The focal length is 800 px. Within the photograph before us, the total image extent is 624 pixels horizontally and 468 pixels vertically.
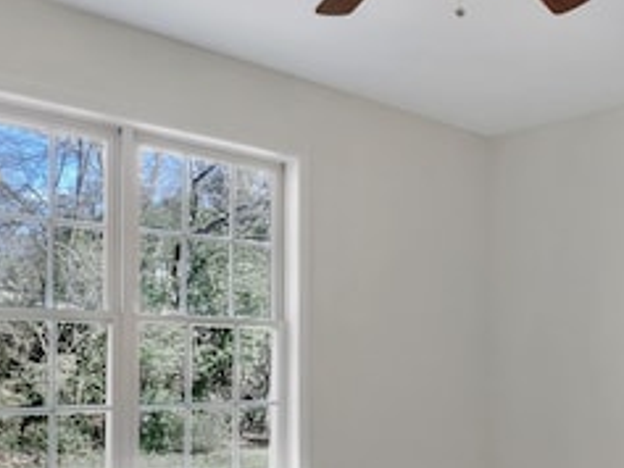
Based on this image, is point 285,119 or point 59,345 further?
point 285,119

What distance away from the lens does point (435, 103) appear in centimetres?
454

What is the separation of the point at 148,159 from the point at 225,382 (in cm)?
108

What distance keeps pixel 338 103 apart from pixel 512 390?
6.44 ft

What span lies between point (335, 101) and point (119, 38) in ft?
3.78

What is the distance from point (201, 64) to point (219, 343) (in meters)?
1.28

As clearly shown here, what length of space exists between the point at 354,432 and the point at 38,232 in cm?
180

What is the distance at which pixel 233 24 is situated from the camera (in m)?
3.66

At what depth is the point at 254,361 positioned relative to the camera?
13.3 ft

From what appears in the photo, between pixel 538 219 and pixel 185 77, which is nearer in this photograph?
pixel 185 77

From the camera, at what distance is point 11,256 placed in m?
3.45

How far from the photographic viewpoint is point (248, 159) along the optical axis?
4184mm

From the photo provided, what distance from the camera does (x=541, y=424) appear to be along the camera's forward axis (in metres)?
4.51

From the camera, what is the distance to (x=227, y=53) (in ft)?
13.2

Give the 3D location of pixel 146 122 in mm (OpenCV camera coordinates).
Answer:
(-679, -458, 3756)

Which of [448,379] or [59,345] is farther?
[448,379]

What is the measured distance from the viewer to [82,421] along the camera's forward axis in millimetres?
3505

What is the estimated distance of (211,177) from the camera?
4058 mm

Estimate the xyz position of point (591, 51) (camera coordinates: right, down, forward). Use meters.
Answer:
(1.28, -0.84, 3.65)

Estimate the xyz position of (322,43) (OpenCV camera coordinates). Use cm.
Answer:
(8, -83, 379)

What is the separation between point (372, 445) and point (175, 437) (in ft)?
3.65
